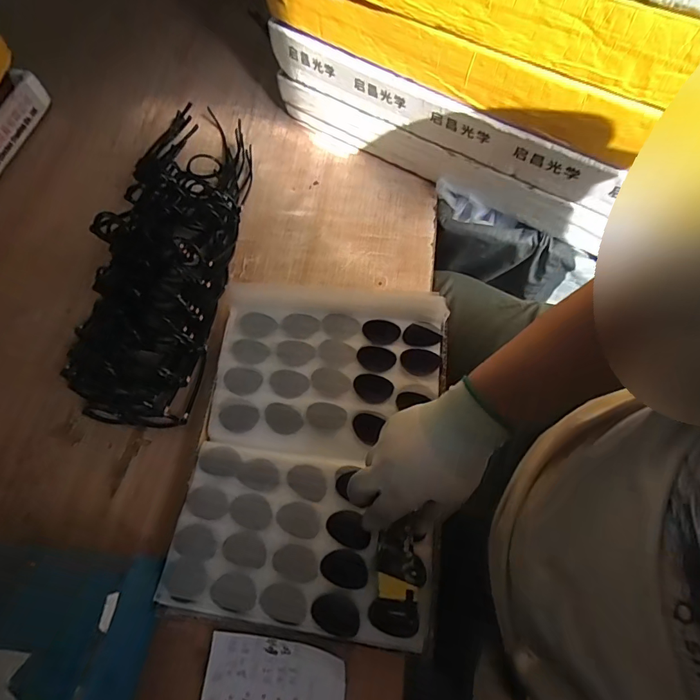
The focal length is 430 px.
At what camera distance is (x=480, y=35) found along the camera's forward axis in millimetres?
470

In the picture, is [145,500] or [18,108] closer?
[145,500]

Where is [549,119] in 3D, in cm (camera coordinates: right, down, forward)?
(23.1, -26.7, 50.1)

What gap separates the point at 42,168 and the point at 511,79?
0.782 metres

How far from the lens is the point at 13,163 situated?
78.5cm

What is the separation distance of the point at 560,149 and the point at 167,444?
60.8 cm

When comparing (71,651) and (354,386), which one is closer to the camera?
(71,651)

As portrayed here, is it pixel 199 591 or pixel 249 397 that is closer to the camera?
pixel 199 591

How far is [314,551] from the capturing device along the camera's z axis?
1.502ft

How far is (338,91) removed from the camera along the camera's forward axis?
0.661 meters

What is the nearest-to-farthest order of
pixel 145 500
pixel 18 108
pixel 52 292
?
pixel 145 500, pixel 52 292, pixel 18 108

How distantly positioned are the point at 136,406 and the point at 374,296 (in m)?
0.337

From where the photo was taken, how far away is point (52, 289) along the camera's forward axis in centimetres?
67.5

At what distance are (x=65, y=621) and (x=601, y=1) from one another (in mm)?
736

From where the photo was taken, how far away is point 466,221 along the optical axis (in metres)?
0.686

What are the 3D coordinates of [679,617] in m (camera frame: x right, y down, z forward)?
(0.194, 0.157, 0.253)

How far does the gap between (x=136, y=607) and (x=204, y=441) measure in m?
0.175

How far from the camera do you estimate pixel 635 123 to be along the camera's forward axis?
1.479 feet

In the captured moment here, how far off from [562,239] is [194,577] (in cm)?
65.6

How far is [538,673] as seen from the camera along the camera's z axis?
0.330 meters

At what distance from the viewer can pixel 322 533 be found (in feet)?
1.529

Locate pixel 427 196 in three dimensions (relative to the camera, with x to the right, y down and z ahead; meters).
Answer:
(0.129, -0.255, 0.716)

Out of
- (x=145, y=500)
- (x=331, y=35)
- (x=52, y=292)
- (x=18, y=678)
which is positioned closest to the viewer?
(x=18, y=678)
